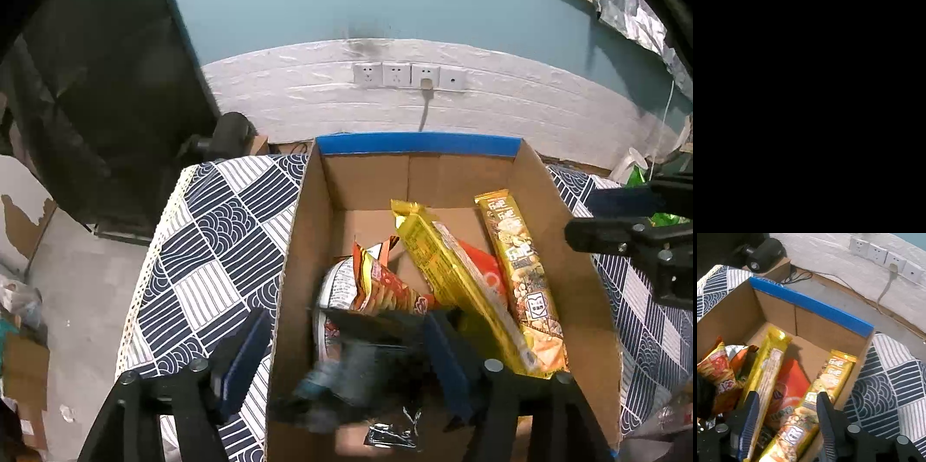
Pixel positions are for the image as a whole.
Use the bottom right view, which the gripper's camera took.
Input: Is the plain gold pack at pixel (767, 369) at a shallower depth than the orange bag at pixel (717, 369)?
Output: No
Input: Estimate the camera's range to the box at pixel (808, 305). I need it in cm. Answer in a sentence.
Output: In camera coordinates, the box at pixel (808, 305) has a depth of 24.5cm.
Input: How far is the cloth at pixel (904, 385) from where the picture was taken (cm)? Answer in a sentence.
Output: The picture puts the cloth at pixel (904, 385) at a depth of 26.4cm.
